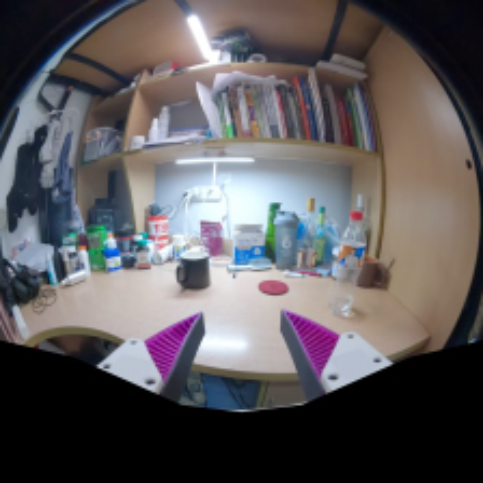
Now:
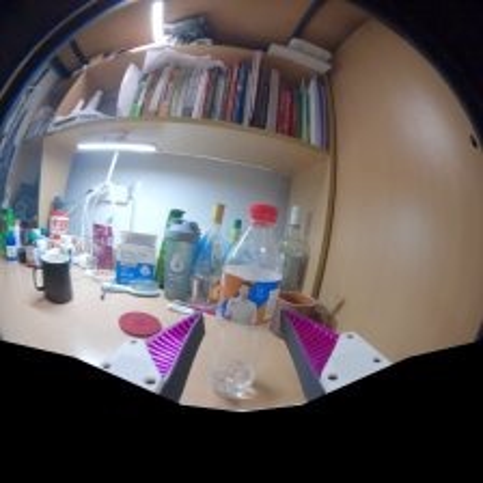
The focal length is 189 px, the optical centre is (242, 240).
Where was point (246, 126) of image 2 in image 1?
[323, 142]
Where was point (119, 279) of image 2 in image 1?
[237, 261]
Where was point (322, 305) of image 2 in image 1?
[381, 262]
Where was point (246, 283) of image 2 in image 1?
[353, 248]
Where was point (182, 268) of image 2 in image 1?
[290, 245]
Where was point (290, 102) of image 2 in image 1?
[344, 112]
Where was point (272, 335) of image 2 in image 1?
[353, 285]
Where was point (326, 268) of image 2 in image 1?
[383, 237]
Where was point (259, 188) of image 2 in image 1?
[327, 176]
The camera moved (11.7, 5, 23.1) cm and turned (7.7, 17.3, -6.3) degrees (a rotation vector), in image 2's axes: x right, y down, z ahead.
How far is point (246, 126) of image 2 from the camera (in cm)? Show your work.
Same point in image 1: (323, 142)
Lens distortion: too large to triangulate
Depth ≈ 40.0 cm
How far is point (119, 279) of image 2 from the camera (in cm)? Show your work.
Same point in image 1: (237, 261)
Lens distortion: too large to triangulate
Depth ≈ 48.1 cm
